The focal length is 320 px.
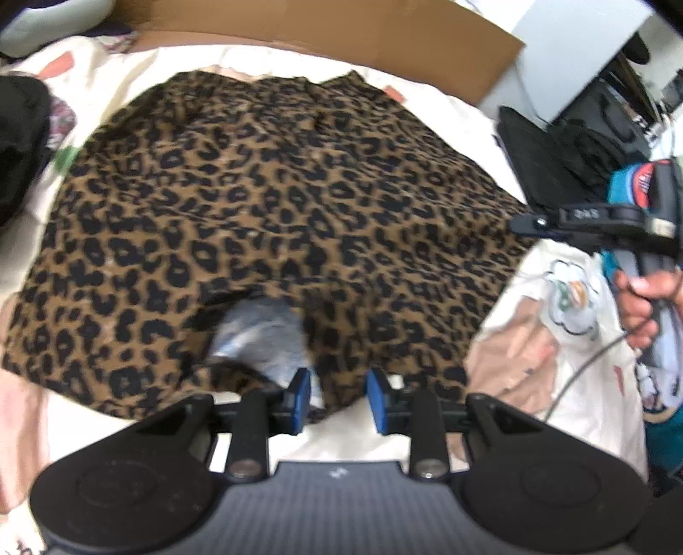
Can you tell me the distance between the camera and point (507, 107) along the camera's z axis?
0.521 metres

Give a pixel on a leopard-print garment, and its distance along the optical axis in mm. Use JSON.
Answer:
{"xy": [265, 214], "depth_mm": 250}

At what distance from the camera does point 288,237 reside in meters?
0.237

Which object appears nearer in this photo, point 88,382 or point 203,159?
point 88,382

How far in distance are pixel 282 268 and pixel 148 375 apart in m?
0.124

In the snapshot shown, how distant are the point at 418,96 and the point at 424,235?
362 millimetres

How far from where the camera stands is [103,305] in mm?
182

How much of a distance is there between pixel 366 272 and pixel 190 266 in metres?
0.135

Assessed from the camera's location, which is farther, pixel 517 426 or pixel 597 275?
pixel 597 275

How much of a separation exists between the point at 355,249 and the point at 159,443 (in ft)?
0.706

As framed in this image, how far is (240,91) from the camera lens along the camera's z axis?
0.299m

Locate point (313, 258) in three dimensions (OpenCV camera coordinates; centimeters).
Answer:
(-1.8, -2.9, 23.6)

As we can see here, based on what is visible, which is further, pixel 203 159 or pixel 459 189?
pixel 459 189

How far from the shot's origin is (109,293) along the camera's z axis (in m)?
0.187

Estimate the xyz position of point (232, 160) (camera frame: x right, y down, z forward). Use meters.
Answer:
(-0.102, -0.132, 0.272)

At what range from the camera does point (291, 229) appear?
0.243 metres

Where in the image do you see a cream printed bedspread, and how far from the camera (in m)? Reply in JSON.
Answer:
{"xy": [555, 342], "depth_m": 0.327}

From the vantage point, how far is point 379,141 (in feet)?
1.080

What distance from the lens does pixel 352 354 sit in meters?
0.216
